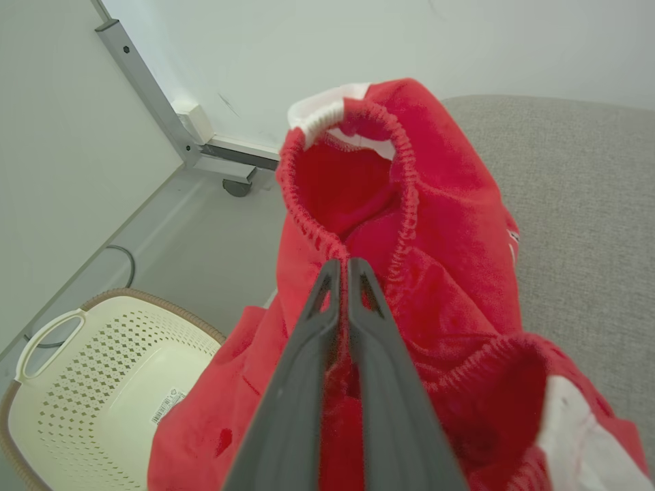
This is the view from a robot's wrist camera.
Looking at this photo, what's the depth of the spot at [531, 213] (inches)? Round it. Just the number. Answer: 7
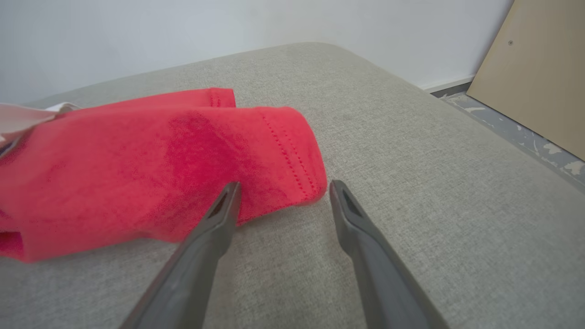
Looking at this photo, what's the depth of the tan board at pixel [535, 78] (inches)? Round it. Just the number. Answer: 27
